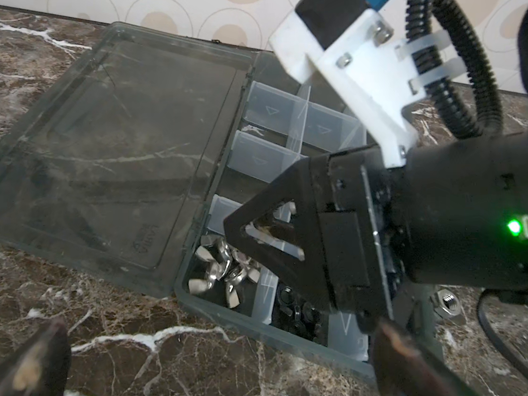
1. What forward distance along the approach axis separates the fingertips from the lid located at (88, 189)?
7.8in
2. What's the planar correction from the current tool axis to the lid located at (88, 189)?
left 4.9in / down 2.9in
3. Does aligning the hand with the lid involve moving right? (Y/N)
N
